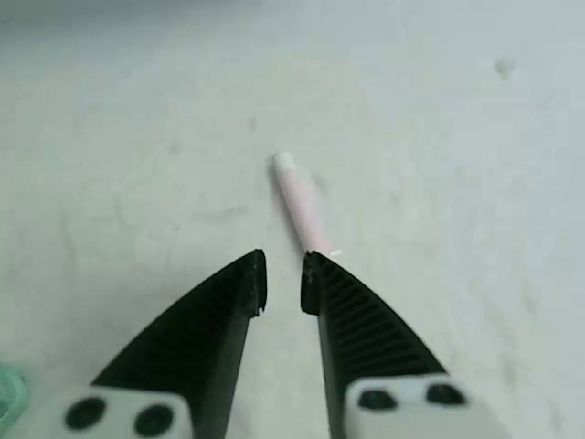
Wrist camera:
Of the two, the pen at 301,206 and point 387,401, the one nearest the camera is point 387,401.
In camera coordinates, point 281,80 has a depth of 35.3 centimetres.
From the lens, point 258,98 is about 34.3 centimetres away.
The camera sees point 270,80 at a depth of 35.3 centimetres.
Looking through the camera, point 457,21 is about 38.6 centimetres away.
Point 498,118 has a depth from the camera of 32.7 centimetres.
